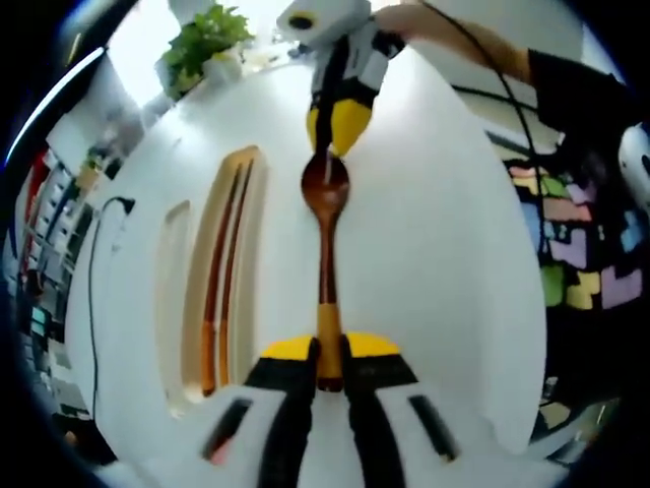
Nearer to camera: pixel x=280, y=82, or the brown wooden spoon at x=326, y=239?
Answer: brown wooden spoon at x=326, y=239
how far between the brown wooden spoon at x=326, y=239 and pixel x=325, y=181
Give it in cm. Number only.
Answer: 5.1
is the camera less than 7 centimeters away from pixel x=425, y=293
Answer: no
distance camera pixel x=192, y=147
Give it in cm. Number only.
Answer: 30.5
